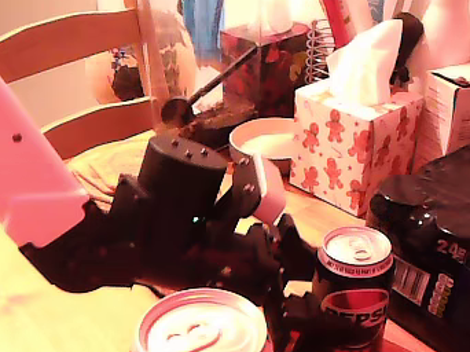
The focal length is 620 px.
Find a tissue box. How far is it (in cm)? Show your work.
Pixel: (352, 146)
Endpoints: (294, 141), (411, 158)
Size in the image = sqrt((411 - 294)^2 + (158 - 141)^2) = 118 px
Actual size: about 13.9 cm
Distance = focal length * actual size / size in the image = 620 * 13.9 / 118 = 73.0 cm
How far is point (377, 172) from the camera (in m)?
0.714
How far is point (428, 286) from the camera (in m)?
0.535
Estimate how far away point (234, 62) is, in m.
0.885
